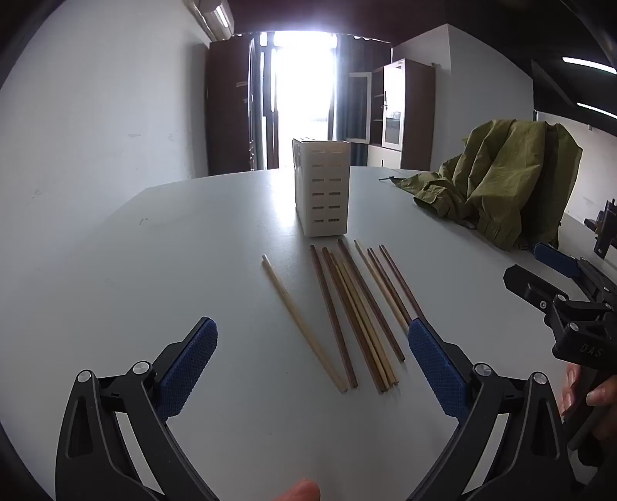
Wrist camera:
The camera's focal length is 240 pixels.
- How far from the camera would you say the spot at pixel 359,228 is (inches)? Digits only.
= 17.8
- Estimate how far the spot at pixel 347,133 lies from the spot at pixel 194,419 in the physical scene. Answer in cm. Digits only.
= 350.3
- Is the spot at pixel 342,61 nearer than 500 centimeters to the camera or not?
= Yes
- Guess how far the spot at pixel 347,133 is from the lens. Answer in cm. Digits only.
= 303.8
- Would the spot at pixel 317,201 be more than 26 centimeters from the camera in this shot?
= Yes
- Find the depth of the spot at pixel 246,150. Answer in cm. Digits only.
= 215.9
